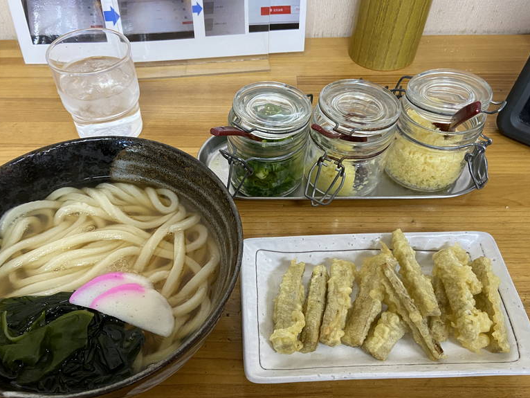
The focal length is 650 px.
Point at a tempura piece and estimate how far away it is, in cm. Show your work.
Location: (462, 300)
Opposite edges: (445, 249), (479, 349)
Apparent size = sqrt((479 - 445)**2 + (349 - 249)**2) = 106 px
True size ~ 7.1 cm
Depth = focal length * true size / apparent size = 650 * 7.1 / 106 = 43.5 cm
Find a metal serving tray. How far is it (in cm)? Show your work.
Location: (297, 194)
Opposite edges: (198, 157), (476, 188)
Apparent size = sqrt((476 - 198)**2 + (188 - 157)**2) = 280 px
True size ~ 23.2 cm
Depth = focal length * true size / apparent size = 650 * 23.2 / 280 = 53.9 cm
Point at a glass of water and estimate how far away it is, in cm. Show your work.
Location: (96, 82)
Opposite edges: (74, 31), (121, 135)
Apparent size = sqrt((121 - 74)**2 + (135 - 31)**2) = 114 px
True size ~ 9.7 cm
Depth = focal length * true size / apparent size = 650 * 9.7 / 114 = 55.3 cm
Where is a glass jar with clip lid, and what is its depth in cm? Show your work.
Location: (349, 139)
Opposite edges: (327, 203), (369, 82)
Apparent size = sqrt((369 - 327)**2 + (203 - 82)**2) = 128 px
True size ~ 9.8 cm
Depth = focal length * true size / apparent size = 650 * 9.8 / 128 = 49.8 cm
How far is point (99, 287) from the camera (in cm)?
42.3
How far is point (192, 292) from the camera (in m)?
0.44
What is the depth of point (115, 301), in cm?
41.6
